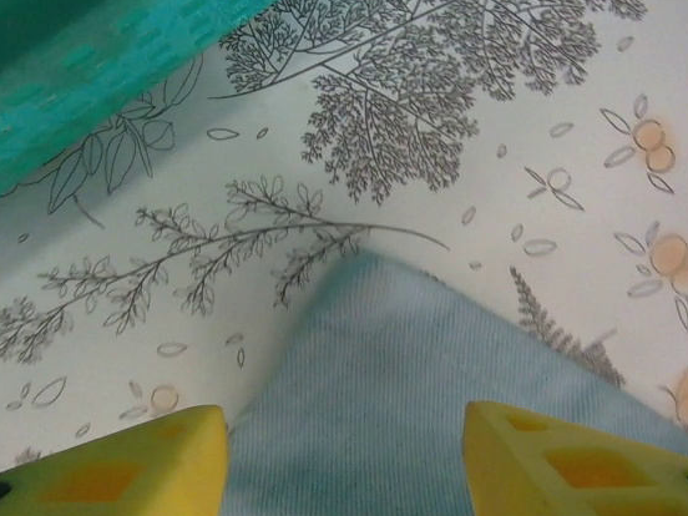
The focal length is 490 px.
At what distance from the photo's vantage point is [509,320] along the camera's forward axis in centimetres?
14.5

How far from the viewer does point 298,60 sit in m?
0.138

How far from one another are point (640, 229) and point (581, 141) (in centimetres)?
3.3

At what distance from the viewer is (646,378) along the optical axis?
0.149 metres

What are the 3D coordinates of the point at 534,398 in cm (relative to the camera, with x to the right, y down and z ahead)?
(5.7, 4.2, 14.7)

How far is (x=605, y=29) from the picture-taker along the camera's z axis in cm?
14.4

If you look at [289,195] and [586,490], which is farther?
[289,195]

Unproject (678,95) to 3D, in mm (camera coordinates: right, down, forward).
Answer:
(103, -50, 147)

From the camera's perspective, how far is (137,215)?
0.137 metres

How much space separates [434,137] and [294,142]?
0.041 metres

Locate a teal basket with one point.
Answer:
[62,56]

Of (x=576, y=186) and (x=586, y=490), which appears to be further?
(x=576, y=186)

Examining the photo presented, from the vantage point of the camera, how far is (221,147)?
13.8 centimetres

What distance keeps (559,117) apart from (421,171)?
4.5cm

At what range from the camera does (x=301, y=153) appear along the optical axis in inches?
5.48

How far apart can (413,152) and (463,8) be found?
46 millimetres

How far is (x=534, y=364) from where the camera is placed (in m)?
0.146

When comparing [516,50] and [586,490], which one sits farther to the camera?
[516,50]
